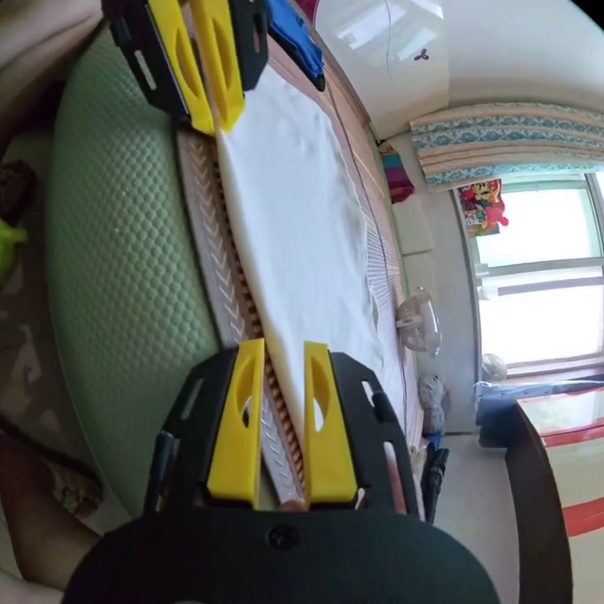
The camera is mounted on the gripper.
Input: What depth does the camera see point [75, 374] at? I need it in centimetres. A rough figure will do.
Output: about 18 cm
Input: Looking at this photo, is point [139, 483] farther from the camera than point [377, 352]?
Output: no
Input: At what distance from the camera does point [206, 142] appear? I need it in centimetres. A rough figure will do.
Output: about 26 cm
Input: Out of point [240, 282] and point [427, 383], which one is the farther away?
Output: point [427, 383]
